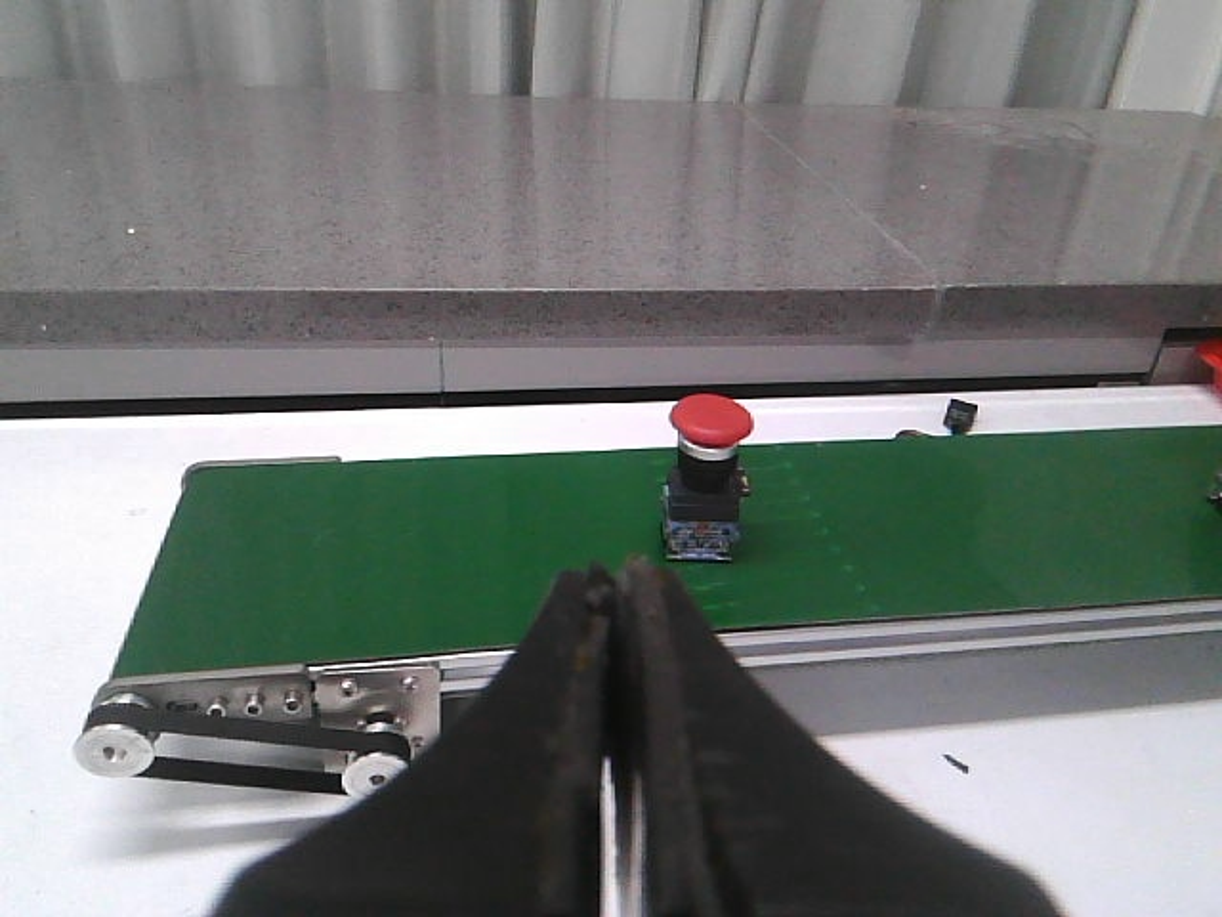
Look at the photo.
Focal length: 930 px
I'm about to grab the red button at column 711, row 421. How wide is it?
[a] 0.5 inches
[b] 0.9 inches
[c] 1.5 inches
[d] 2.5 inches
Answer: [c]
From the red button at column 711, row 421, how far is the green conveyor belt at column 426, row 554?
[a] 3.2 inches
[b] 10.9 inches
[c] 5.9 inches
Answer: [c]
